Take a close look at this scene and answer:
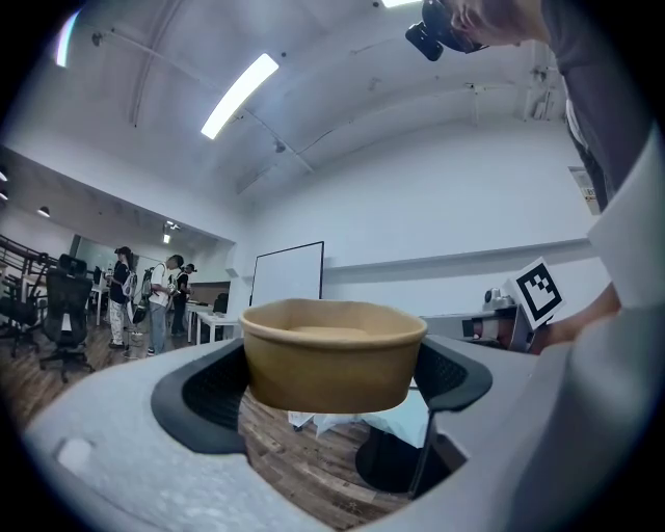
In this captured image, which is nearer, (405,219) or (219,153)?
(405,219)

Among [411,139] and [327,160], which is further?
[327,160]

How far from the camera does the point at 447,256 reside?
1.121m

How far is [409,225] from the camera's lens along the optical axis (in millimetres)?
1328

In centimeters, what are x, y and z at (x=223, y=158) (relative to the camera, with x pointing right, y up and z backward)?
(-189.9, 184.3, -208.8)

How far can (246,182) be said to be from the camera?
104.06 inches

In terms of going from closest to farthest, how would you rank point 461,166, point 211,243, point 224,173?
point 461,166, point 224,173, point 211,243

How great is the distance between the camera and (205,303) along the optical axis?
3.573 meters

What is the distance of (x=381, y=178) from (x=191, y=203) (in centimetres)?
301.8

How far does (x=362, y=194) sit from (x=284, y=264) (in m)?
1.226

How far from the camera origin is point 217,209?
2.471 metres

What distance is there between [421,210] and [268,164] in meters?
2.450

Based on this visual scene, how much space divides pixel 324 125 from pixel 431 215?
168.2 cm

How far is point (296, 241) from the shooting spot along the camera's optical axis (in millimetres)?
2080

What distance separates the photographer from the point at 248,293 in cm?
255.3

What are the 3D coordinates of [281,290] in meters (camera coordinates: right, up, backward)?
(-0.609, -0.306, -1.764)

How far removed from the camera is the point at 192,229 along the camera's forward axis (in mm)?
2166
